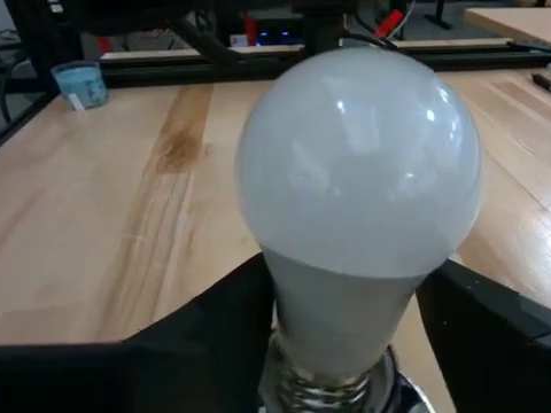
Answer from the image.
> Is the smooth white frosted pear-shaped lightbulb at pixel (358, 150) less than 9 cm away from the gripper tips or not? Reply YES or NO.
YES
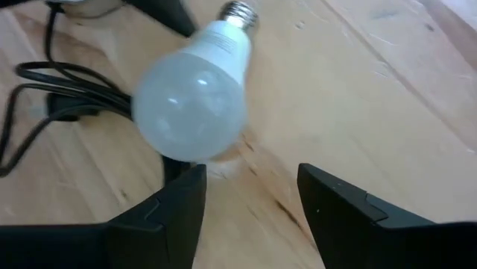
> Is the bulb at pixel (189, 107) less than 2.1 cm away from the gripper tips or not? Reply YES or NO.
NO
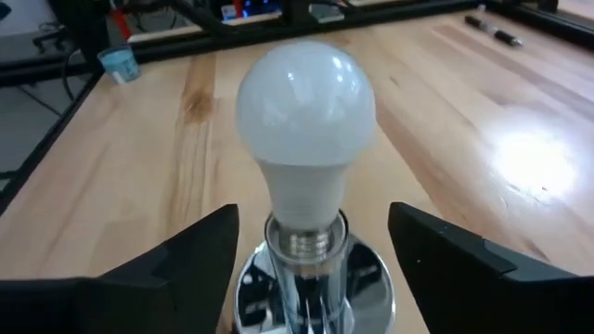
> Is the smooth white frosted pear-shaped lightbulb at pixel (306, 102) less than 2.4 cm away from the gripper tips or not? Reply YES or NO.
NO
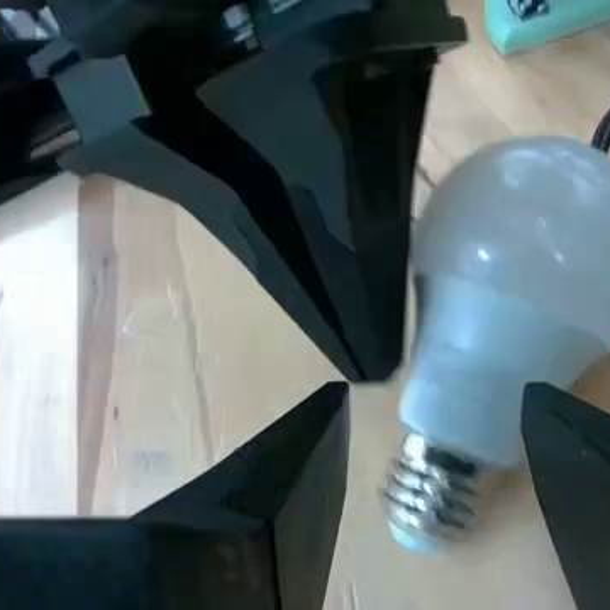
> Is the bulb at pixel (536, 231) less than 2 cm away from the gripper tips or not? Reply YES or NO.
NO
